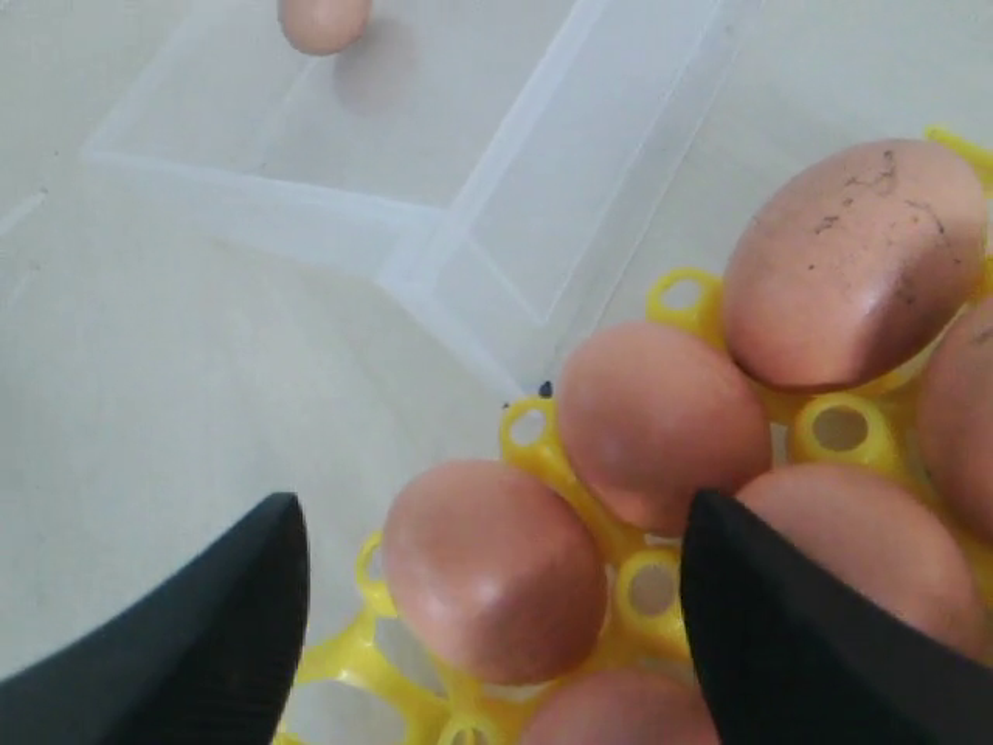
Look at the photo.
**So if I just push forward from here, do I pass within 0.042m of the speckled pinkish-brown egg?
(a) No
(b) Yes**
(b)

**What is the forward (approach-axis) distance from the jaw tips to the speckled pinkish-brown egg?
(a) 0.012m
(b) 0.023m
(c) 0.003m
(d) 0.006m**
(b)

